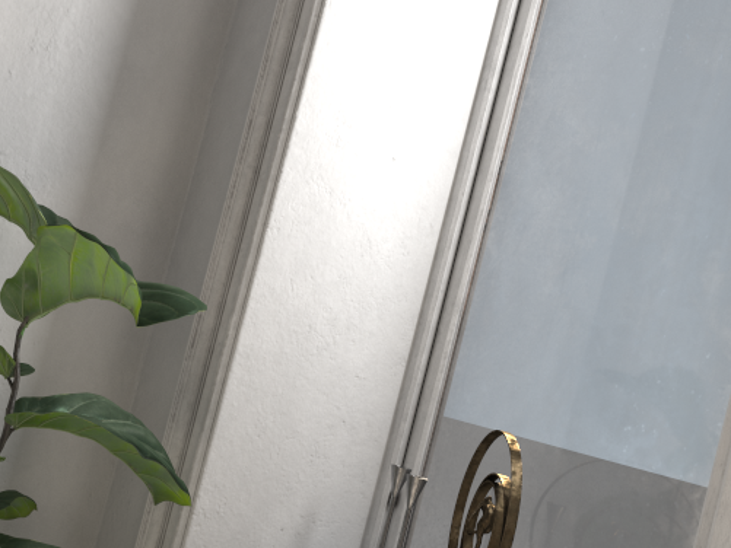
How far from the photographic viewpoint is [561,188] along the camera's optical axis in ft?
9.13

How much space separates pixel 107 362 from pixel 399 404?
667 millimetres

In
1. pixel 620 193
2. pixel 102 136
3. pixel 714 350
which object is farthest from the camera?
pixel 102 136

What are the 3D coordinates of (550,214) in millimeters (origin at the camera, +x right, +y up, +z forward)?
(389, 125, 2788)

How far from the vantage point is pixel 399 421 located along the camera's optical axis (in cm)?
293

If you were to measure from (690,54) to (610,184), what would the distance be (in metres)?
0.29

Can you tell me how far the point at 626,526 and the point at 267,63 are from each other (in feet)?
3.90

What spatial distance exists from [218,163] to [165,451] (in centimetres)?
68

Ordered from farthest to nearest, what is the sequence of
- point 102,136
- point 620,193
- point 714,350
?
point 102,136
point 620,193
point 714,350

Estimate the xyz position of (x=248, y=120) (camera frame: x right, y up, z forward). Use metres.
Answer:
(-0.25, 0.33, 2.75)

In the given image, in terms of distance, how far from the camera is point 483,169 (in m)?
2.95

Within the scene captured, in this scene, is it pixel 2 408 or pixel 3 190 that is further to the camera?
pixel 2 408

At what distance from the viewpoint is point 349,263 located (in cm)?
282

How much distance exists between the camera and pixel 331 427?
284cm

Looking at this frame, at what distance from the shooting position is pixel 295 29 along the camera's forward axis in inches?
109

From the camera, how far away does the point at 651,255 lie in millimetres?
2559

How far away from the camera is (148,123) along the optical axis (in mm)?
2894

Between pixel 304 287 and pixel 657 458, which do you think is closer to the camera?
pixel 657 458

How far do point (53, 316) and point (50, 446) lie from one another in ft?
0.96

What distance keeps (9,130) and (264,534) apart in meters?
1.02

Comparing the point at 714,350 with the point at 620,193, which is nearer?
the point at 714,350

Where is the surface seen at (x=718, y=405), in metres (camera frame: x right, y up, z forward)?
(0.62, -0.23, 2.37)

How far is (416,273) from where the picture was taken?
9.64ft
